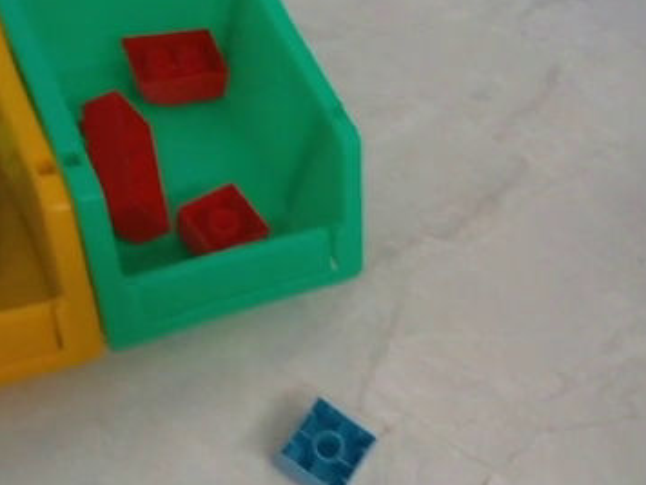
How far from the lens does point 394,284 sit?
14.76 inches

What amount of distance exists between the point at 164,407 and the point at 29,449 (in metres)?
0.056

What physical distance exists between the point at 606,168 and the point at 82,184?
335 mm

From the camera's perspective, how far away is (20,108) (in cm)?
28.1

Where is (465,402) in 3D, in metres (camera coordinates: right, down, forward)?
(0.072, 0.080, 0.349)

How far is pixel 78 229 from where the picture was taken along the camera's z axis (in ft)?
0.892

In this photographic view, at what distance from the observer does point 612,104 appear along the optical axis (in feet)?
1.621

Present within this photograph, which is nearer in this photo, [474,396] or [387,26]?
[474,396]

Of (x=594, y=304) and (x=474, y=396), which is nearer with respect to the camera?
(x=474, y=396)

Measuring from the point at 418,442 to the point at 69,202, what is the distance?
0.188 meters

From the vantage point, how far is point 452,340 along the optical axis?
366 mm

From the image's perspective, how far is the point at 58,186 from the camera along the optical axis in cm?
26.7

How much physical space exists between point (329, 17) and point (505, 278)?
0.201m

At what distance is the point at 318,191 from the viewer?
0.338 meters

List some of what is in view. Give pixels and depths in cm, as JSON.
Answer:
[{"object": "small blue lego", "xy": [327, 447], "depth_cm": 30.5}]

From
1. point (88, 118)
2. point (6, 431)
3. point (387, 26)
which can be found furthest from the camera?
point (387, 26)

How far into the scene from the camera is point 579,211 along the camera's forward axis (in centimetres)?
43.5

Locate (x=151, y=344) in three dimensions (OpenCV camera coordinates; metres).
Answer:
(-0.078, 0.047, 0.327)
